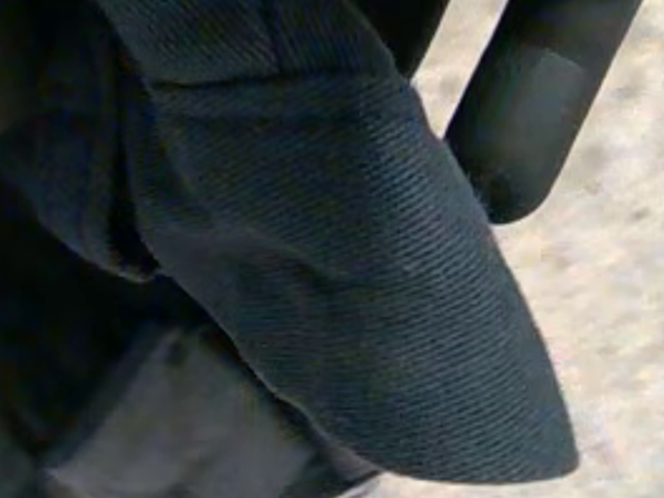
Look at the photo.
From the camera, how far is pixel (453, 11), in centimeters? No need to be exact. Approximately 70 centimeters
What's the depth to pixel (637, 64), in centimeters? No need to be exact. Approximately 67 centimeters
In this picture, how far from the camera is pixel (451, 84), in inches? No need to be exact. Approximately 27 inches
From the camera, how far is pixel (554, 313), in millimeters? Approximately 677 millimeters
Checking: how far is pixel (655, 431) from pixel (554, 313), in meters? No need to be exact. Approximately 0.09 meters
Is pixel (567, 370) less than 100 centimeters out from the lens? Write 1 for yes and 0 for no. 1
